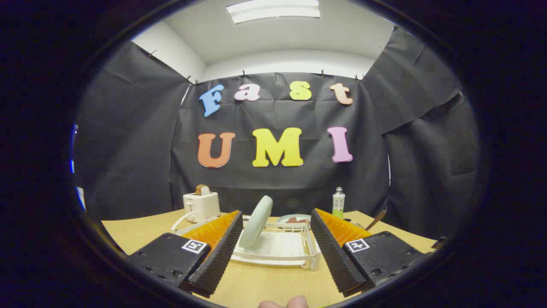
**Find the depth of the small bottle. Use metres. Use a full sentence. Don't guess: give "absent" if it isn't shown.**
The small bottle lies at roughly 0.580 meters from the camera.

**Let me know the depth of the white dish rack. Use metres. Answer in a sentence. Don't guess: give "absent" if it isn't shown.**
The camera's distance to the white dish rack comes out to 0.328 meters.

**Work out which of the white toaster and pixel (240, 110) is closer to the camera. Use a full sentence. Don't guess: give "absent" if it isn't shown.**
Of the two, the white toaster and pixel (240, 110), the one nearest the camera is the white toaster.

**depth of pixel (381, 183)
Use metres. Use a full sentence.**
The estimated depth of pixel (381, 183) from the camera is 0.819 meters.

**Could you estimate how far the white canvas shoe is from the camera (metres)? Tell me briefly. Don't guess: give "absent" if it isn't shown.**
absent

**Who is nearer to the camera, pixel (347, 229) or pixel (220, 105)? Use a full sentence.**
In this photo, of pixel (347, 229) and pixel (220, 105), the one closer to the camera is pixel (347, 229).

